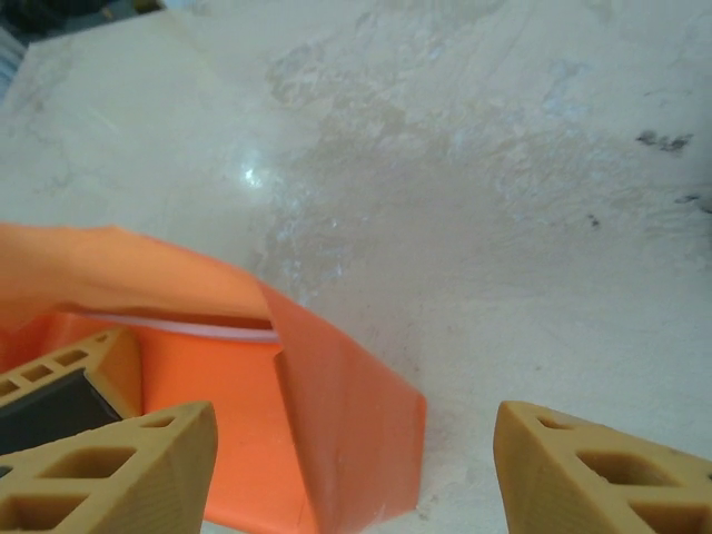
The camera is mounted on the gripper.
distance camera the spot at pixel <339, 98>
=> 41.0 centimetres
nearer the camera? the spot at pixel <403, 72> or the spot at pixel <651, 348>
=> the spot at pixel <651, 348>
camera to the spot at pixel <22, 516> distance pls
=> 6.1 centimetres
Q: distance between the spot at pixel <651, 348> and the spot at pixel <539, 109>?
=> 19.0 centimetres
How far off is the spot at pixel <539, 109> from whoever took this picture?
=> 33.6 centimetres
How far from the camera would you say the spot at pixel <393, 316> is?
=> 31.5 centimetres
